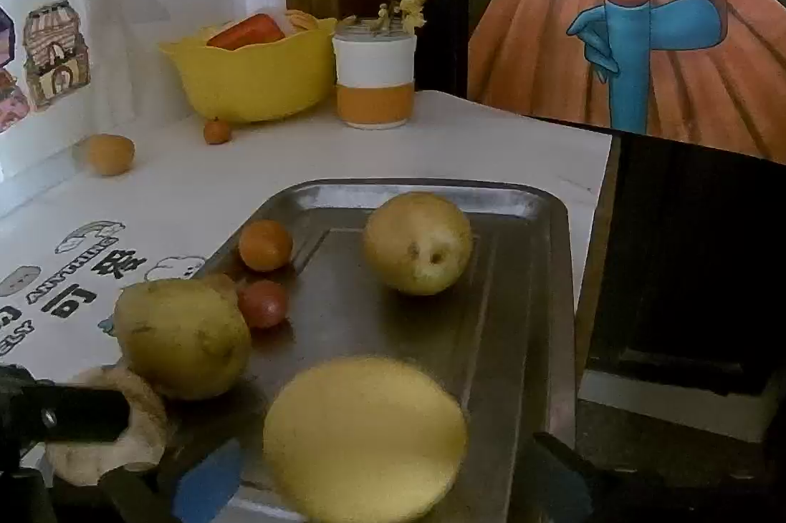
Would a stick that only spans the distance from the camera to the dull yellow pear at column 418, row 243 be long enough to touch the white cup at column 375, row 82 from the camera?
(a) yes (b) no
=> b
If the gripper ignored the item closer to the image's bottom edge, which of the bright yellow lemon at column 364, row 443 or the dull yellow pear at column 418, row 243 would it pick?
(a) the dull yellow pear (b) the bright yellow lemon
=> a
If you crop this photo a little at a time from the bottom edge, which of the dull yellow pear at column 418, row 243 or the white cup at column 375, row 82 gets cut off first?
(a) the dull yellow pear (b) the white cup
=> a
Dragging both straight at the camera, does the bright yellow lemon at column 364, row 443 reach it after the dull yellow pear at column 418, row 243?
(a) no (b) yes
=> a
